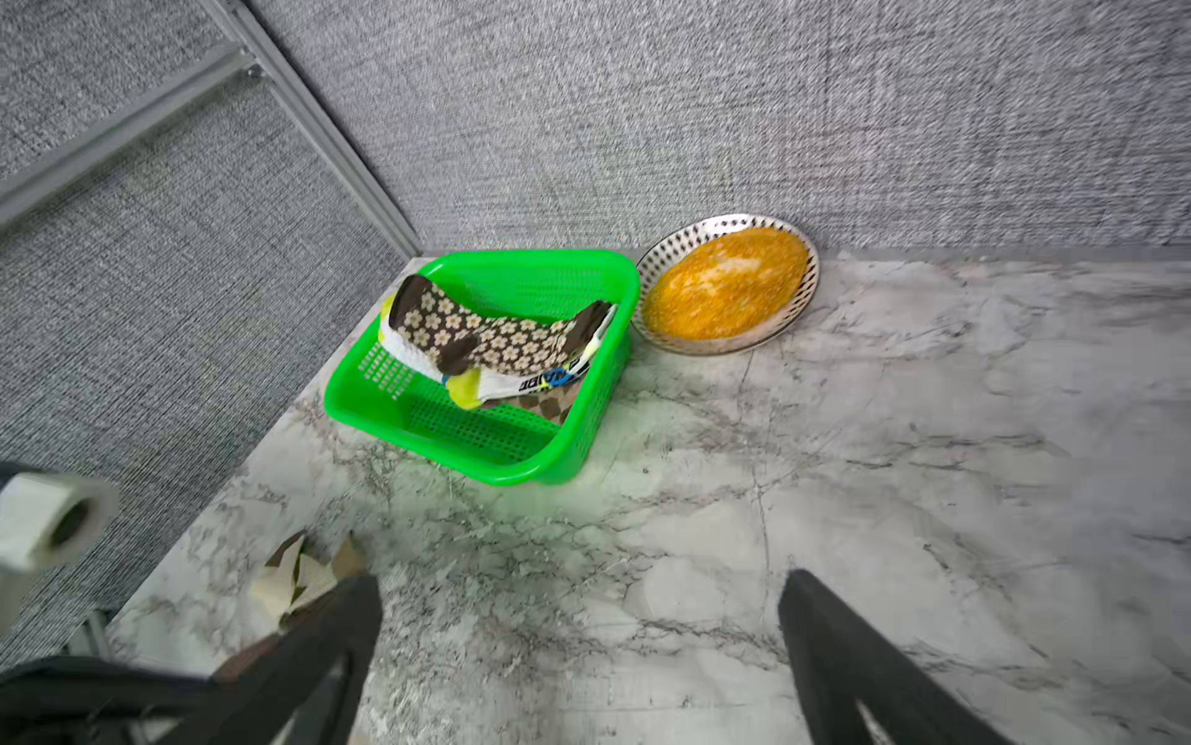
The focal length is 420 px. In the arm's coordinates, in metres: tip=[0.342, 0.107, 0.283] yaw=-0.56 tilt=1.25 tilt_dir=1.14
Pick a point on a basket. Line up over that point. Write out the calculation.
Basket: at (502, 446)
Where the gripper would land: (725, 725)
Offset right in the image ≈ -0.203 m
Offset up in the image ≈ 0.242 m
Image right, in the arm's axes = (cos(yaw), sin(yaw)) = (cos(-0.56), sin(-0.56)) = (0.847, -0.531)
Image up, in the arm's axes = (-sin(yaw), cos(yaw)) = (0.531, 0.847)
Move = offset right × image right + offset up × image up = -0.203 × (0.847, -0.531) + 0.242 × (0.531, 0.847) = (-0.043, 0.313) m
Target = tip + move = (0.342, 0.107) + (-0.043, 0.313) = (0.299, 0.420) m
Distance to move = √((-0.043)² + 0.313²) = 0.316 m
Already lined up (within 0.02 m)? 0.316 ≥ 0.02, so no
